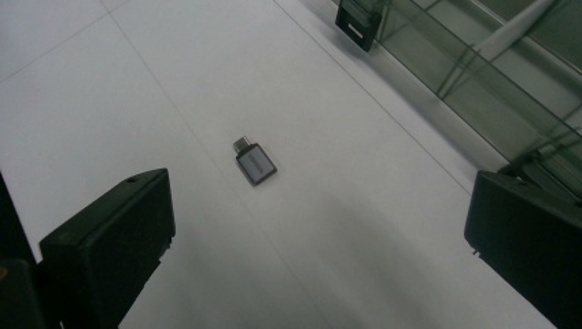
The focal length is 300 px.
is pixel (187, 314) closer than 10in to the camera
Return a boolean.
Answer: true
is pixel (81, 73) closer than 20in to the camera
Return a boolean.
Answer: true
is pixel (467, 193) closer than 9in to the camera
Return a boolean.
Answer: true
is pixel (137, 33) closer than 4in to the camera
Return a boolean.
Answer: false
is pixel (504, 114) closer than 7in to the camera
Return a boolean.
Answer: true
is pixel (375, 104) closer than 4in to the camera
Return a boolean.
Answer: false
